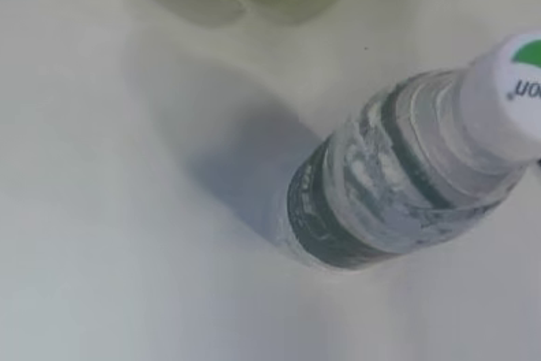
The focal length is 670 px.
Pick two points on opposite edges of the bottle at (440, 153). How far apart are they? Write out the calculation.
Actual size: about 5.1 cm
Edges: (390, 89), (487, 213)
Size in pixels = sqrt((487 - 390)^2 + (213 - 89)^2) = 157 px
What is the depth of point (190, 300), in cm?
31.9
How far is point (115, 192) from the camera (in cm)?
32.0
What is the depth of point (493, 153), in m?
0.182
